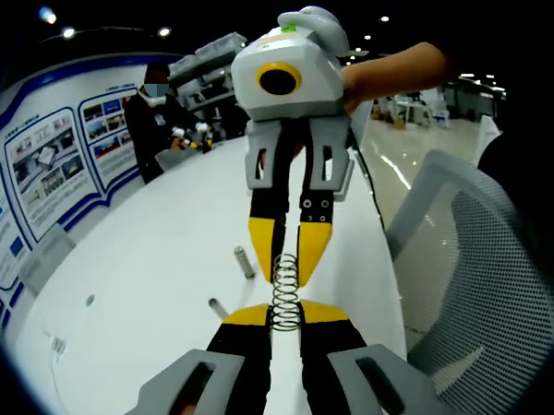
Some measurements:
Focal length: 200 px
### Work out how far the upright pin at (246, 261) is from the camera's viewpoint.
[A] 57.4 centimeters
[B] 18.3 centimeters
[C] 39.2 centimeters
[D] 26.8 centimeters
D

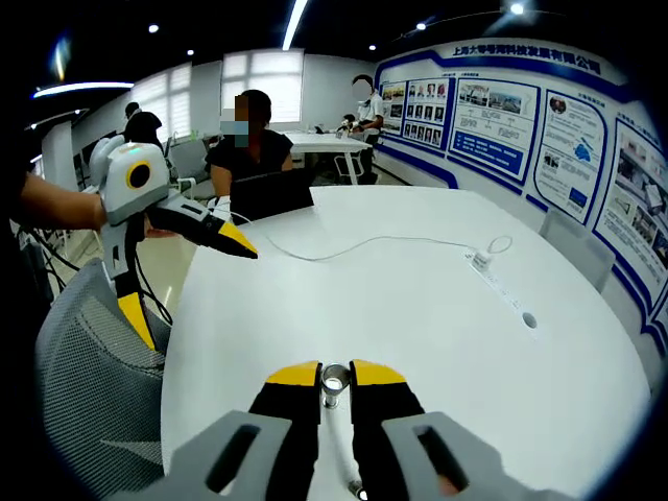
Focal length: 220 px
### Work out how far the point at (301, 98) is from the camera's viewpoint.
[A] 349.4 centimeters
[B] 542.3 centimeters
A

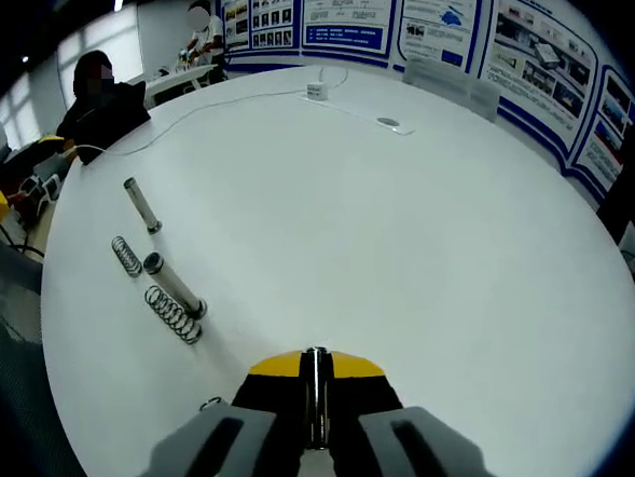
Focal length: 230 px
### Work out how far the point at (389, 221) is from the camera's viewpoint.
[A] 19.1 centimeters
[B] 10.2 centimeters
A

